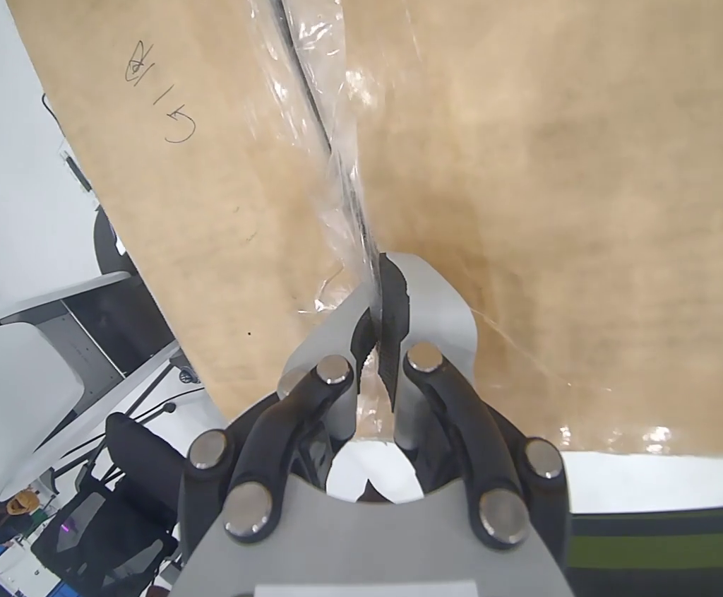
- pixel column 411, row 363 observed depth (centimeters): 8.4
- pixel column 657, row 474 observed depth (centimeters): 28.5
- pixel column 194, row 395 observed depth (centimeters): 161.1
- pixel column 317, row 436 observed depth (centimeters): 8.1
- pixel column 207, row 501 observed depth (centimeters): 6.5
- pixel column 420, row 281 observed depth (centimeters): 10.4
